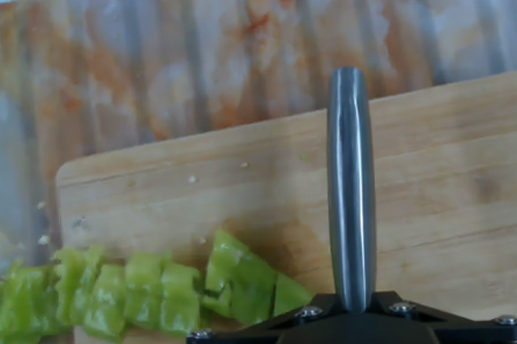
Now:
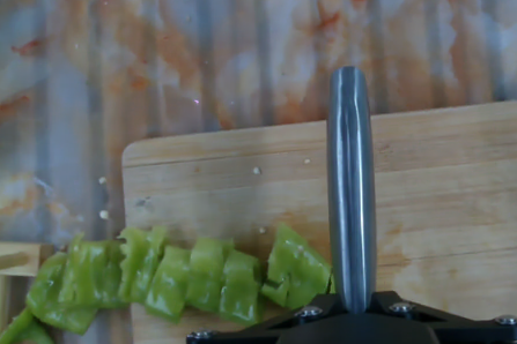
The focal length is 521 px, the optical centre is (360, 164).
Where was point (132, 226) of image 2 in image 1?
[68, 247]
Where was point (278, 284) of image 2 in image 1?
[218, 294]
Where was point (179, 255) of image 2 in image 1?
[116, 272]
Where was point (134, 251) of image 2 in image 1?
[69, 271]
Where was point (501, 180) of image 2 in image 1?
[446, 165]
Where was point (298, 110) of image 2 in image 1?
[235, 115]
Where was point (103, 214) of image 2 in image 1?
[43, 239]
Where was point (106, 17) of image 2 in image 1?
[37, 42]
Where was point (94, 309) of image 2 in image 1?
[36, 337]
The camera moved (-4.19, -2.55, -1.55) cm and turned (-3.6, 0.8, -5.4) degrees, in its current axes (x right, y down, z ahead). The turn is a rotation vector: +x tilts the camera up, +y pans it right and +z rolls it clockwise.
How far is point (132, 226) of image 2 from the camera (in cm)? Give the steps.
Match in image 1: (68, 247)
Lens distortion: small
Without the rotation = (68, 247) rotated by (3.6, -0.8, 5.4) degrees = (55, 186)
Disparity in x = 55 - 132 = -77 px
Pixels from centre = 55 - 360 = -305 px
Depth = (focal length * move right - pixels from centre * move ahead) / disparity = (521 * (-4.19) - (-305) * (-1.55)) / (-77) = (-2182.99 - 472.75) / (-77) = -2655.74 / (-77) = 34.5 cm
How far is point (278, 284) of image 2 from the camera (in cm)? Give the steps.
Match in image 1: (218, 294)
Lens distortion: small
Without the rotation = (218, 294) rotated by (3.6, -0.8, 5.4) degrees = (202, 246)
Disparity in x = 202 - 278 = -76 px
Pixels from centre = 202 - 360 = -158 px
Depth = (focal length * move right - pixels from centre * move ahead) / disparity = (521 * (-4.19) - (-158) * (-1.55)) / (-76) = (-2182.99 - 244.9) / (-76) = -2427.89 / (-76) = 31.9 cm
